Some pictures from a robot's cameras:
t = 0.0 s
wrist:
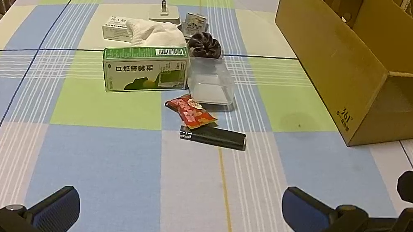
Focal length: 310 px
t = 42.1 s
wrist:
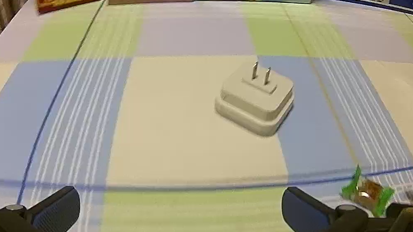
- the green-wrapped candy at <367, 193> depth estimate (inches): 8.3
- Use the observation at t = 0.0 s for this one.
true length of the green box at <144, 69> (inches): 4.5
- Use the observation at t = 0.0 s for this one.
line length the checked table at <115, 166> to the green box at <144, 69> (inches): 5.5
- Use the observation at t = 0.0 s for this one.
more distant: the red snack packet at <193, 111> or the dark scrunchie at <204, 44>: dark scrunchie
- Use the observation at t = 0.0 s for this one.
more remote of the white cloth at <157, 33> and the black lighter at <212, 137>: white cloth
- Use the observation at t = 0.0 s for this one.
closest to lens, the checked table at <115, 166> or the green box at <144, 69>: checked table
